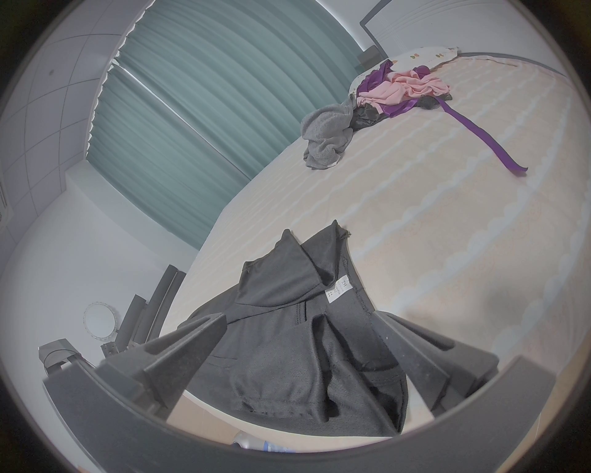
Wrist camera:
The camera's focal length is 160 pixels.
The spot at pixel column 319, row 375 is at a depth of eleven centimetres.
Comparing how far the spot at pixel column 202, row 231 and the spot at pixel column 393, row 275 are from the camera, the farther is the spot at pixel column 202, row 231.
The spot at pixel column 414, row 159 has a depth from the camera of twenty centimetres.
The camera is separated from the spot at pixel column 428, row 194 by fifteen centimetres.
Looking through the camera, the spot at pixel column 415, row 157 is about twenty centimetres away.
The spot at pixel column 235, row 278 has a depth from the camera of thirty-seven centimetres.
